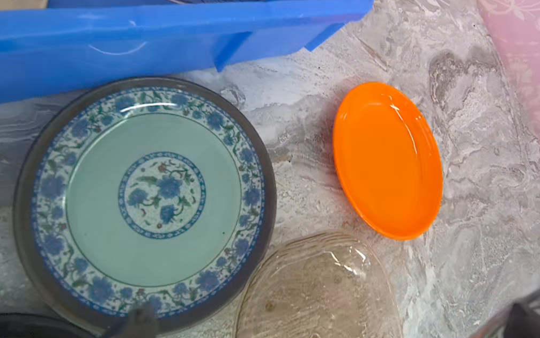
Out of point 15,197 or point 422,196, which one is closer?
point 15,197

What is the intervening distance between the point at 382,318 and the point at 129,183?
0.759 feet

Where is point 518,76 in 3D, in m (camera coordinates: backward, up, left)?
(-0.595, 0.159, -0.464)

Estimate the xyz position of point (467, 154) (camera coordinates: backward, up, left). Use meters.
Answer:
(-0.443, 0.017, -0.262)

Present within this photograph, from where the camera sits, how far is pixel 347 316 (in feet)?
1.01

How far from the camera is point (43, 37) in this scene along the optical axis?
15.7 centimetres

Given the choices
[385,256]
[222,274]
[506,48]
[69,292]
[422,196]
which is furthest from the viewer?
[506,48]

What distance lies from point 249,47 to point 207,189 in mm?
102

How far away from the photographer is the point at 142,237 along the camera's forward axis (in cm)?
24.9

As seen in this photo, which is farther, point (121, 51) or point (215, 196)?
point (215, 196)

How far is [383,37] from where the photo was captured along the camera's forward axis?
1.359ft

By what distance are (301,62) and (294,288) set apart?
7.50 inches

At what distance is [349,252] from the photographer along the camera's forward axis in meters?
0.32

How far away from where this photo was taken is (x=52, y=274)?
21.8 cm

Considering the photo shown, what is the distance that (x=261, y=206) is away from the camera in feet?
0.92

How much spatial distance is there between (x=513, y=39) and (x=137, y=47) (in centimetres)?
65.8

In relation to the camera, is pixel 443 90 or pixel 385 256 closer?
pixel 385 256

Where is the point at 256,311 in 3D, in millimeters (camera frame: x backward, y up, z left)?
(-275, -92, 7)

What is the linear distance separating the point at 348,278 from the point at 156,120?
19.5 cm

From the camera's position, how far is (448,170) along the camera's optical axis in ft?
1.36

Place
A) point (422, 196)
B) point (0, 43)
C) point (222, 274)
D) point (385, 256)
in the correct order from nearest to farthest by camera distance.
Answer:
1. point (0, 43)
2. point (222, 274)
3. point (385, 256)
4. point (422, 196)

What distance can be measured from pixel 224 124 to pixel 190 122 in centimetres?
2.5

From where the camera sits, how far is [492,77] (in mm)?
525
